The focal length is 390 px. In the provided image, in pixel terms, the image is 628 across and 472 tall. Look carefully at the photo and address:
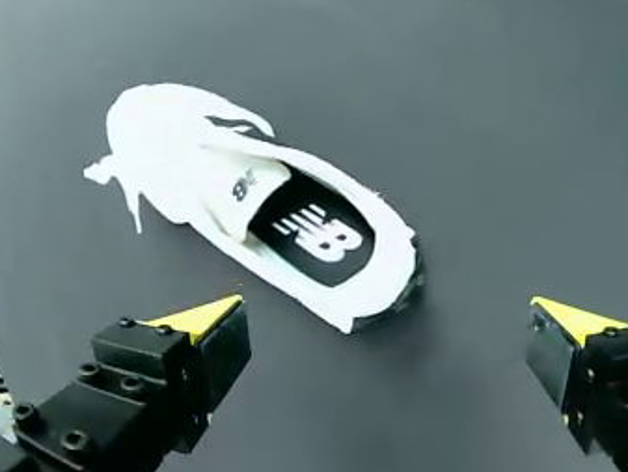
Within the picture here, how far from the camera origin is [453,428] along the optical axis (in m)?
0.265

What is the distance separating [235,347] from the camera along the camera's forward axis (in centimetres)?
12.1

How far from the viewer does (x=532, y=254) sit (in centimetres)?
27.6

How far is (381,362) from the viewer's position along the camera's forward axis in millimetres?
284

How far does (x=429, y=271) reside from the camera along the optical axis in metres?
0.288

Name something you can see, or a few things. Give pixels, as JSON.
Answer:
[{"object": "shoe", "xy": [259, 198]}]

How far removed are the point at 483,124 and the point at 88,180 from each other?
0.388 metres

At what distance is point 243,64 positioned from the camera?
0.349m

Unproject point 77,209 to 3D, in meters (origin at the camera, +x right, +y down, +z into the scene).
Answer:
(-0.248, -0.014, 0.354)

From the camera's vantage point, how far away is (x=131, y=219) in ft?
1.114

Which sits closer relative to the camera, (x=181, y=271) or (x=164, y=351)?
(x=164, y=351)

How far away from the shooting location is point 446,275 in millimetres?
286

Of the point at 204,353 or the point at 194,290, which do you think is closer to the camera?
the point at 204,353

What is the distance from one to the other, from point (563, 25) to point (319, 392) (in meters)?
0.421

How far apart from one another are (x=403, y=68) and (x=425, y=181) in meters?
0.110

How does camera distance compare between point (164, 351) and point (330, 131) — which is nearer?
point (164, 351)

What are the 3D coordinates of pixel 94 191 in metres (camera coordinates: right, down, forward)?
(-0.226, -0.034, 0.354)

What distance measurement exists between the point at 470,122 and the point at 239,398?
0.300 m
